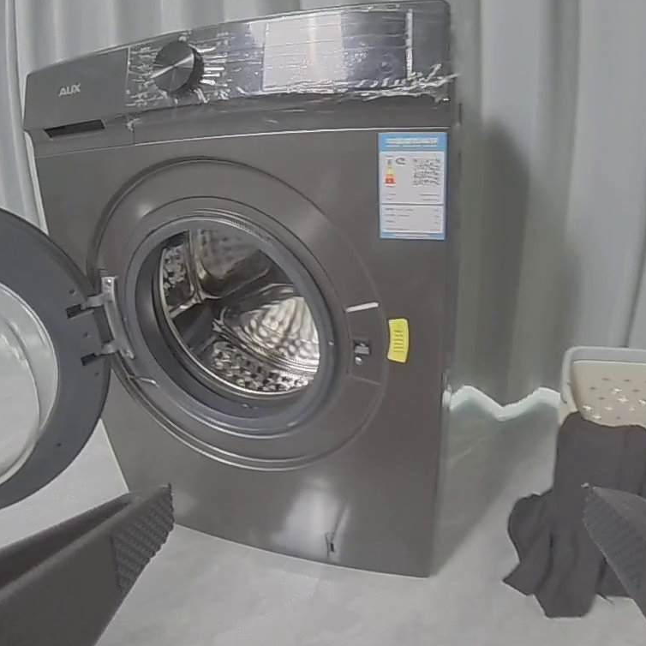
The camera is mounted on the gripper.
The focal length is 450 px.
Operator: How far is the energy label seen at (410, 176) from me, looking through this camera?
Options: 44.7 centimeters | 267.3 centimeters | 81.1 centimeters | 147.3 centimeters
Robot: 44.7 centimeters
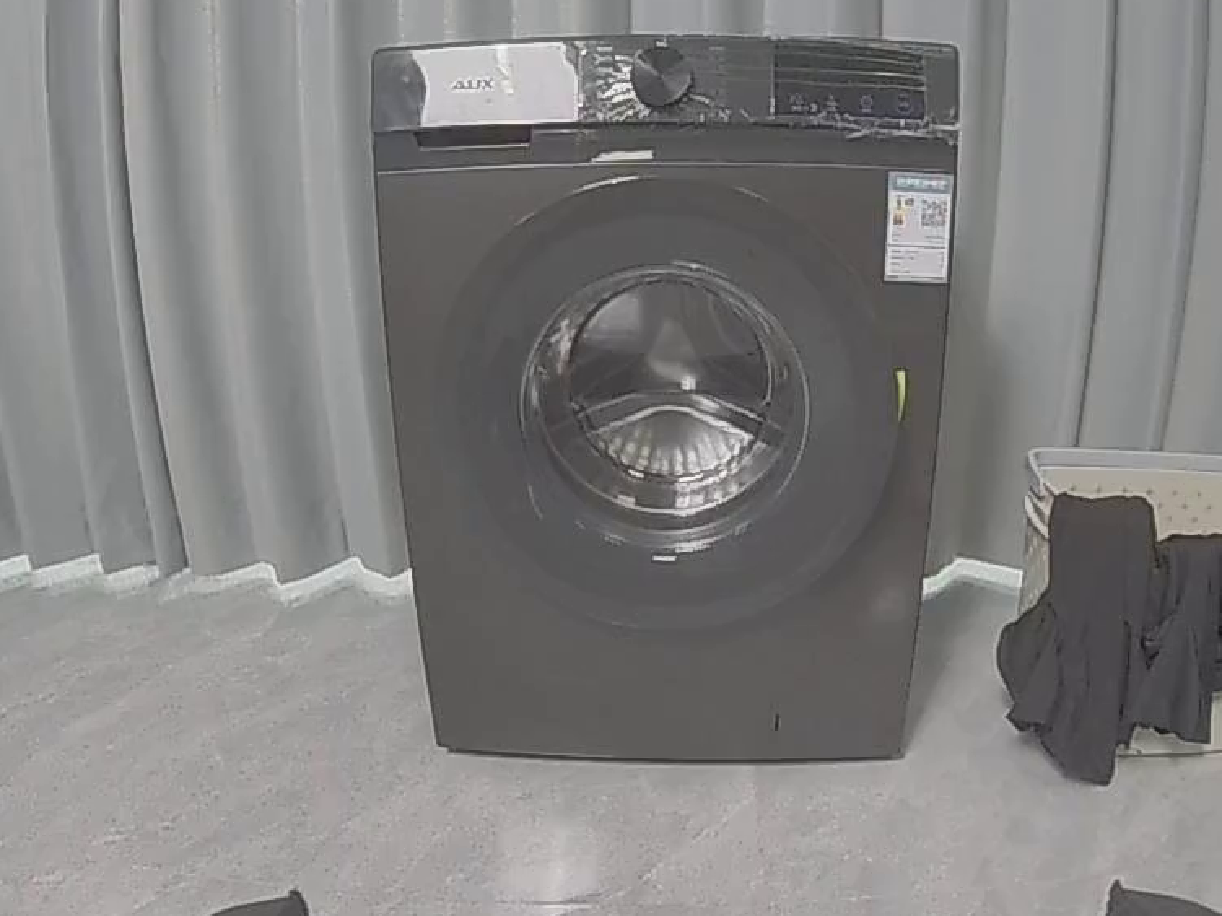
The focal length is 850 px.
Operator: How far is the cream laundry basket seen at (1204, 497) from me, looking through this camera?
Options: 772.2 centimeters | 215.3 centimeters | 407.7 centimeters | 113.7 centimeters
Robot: 113.7 centimeters
